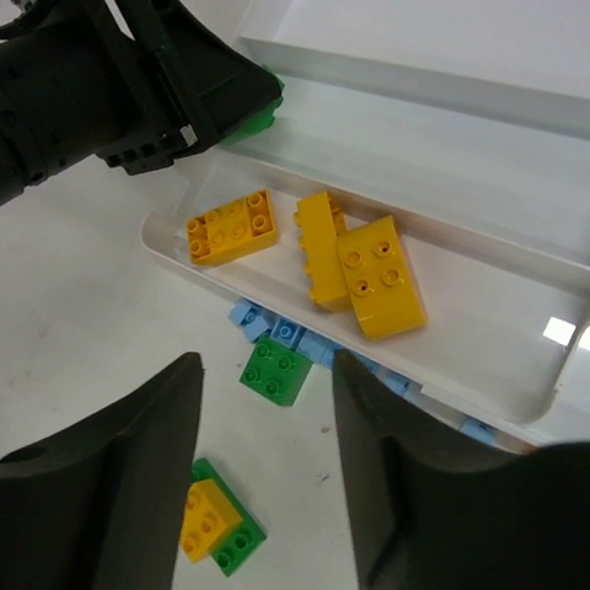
Operator: Is the tray at (441,137) on the gripper's right or left side?
Robot: right
Operator: how far is the hand from the green lego at (277,371) at the finger tips
Report lengths in mm. A rough figure will do.
Robot: 136
Operator: From the tips of the fingers, how far forward along the approach axis is the tray at (441,137) in mm? A rough figure will do.
Robot: 176
